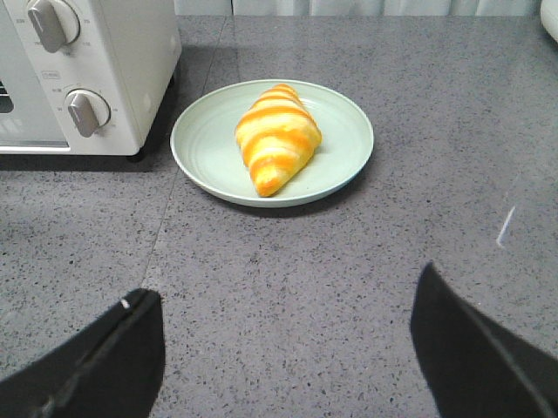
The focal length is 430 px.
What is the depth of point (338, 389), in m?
0.272
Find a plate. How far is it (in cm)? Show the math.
Location: (206, 151)
Edges: (171, 143), (372, 143)
Size in the image = 372 - 171 = 201 px
Real size: about 19.1 cm
Depth = focal length * real size / size in the image = 430 * 19.1 / 201 = 40.9 cm
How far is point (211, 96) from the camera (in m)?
0.469
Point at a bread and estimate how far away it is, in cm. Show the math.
Location: (277, 134)
Edges: (243, 159), (311, 116)
Size in the image = sqrt((311 - 243)^2 + (159 - 116)^2) = 80 px
Real size: about 7.5 cm
Depth = focal length * real size / size in the image = 430 * 7.5 / 80 = 40.3 cm
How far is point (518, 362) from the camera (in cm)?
7.4
